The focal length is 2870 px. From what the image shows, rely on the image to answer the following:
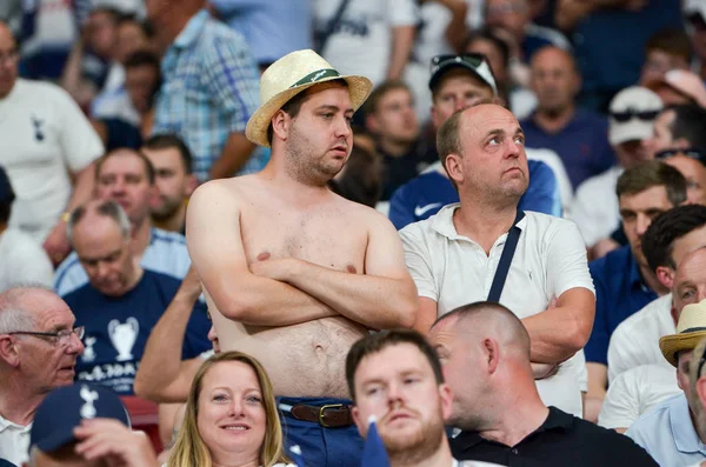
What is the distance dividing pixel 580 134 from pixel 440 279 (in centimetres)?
930

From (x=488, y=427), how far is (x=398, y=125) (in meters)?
11.6

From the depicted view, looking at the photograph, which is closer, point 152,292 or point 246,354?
point 246,354

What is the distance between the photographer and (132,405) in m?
15.2

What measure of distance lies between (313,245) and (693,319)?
5.36ft

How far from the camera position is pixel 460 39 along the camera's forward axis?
81.9 ft

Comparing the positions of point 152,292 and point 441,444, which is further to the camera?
point 152,292

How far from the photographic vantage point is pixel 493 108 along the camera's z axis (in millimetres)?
13187

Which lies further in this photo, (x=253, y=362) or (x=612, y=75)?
(x=612, y=75)

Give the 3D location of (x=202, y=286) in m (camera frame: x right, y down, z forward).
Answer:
(-0.63, 0.22, 12.16)

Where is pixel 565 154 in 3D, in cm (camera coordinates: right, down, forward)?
(160, -60, 2170)

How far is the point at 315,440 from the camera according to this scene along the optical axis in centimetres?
1162

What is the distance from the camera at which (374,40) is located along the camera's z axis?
23531 millimetres

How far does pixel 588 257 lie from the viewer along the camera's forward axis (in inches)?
730

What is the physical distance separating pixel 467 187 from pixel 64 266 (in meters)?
5.94

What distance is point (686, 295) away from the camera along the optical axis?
13375 millimetres

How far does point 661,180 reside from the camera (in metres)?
15.9

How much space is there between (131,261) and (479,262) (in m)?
5.20

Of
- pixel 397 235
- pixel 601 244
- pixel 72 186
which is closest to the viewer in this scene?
pixel 397 235

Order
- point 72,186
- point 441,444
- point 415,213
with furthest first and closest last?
point 72,186, point 415,213, point 441,444

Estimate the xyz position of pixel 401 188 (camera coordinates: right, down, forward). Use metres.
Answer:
(0.26, -0.24, 15.40)

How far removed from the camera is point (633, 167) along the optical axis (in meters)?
16.2

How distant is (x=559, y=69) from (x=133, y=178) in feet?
15.3
